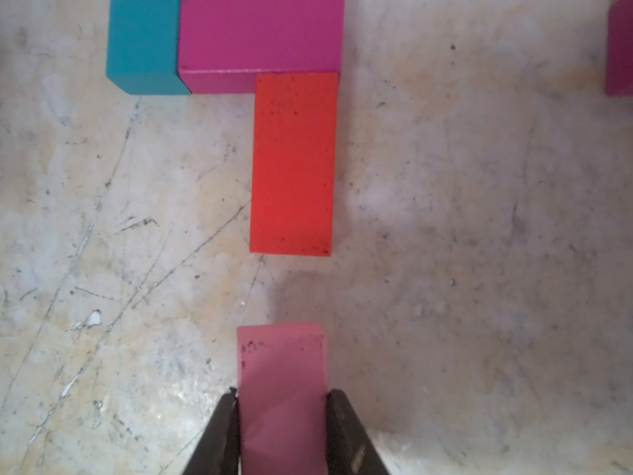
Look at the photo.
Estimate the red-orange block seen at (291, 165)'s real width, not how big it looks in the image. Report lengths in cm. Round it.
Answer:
3 cm
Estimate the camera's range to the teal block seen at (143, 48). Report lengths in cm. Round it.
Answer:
11 cm
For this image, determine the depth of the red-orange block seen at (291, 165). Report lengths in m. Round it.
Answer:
0.10 m
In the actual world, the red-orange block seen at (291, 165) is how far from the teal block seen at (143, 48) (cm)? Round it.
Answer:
7 cm
